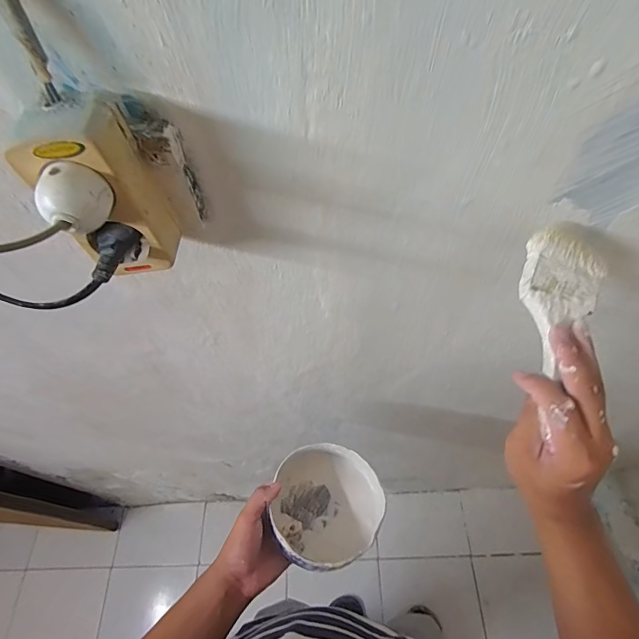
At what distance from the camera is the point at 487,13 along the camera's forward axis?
0.221 m

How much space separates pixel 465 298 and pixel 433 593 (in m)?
1.277

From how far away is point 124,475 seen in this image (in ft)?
3.553

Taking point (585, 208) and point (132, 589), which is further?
point (132, 589)

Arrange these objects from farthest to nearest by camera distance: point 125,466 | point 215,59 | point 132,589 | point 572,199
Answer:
point 132,589 > point 125,466 > point 572,199 > point 215,59

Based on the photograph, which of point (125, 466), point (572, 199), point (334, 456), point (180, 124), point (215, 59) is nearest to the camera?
point (215, 59)

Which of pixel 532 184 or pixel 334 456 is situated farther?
pixel 334 456

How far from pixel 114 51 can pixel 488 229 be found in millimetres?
300

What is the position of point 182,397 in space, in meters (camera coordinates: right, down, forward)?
(-0.210, 0.119, 0.640)

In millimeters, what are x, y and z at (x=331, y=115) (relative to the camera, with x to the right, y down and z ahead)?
(7, -130, 266)

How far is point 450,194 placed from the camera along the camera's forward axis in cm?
32.3

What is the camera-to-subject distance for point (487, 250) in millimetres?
384

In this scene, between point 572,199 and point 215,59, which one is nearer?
point 215,59

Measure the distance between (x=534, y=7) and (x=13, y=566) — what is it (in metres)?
1.914

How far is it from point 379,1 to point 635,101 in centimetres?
17.9

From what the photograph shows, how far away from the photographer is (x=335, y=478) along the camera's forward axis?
597 mm

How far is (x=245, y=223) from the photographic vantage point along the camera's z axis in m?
0.344

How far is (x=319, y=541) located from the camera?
54.9 cm

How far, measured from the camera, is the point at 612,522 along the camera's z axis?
1255 mm

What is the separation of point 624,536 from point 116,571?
5.194 feet

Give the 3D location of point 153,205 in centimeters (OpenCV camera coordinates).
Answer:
(-10.7, -7.4, 27.0)

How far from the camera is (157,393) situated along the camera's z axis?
24.35 inches

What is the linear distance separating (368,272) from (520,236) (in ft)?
0.452
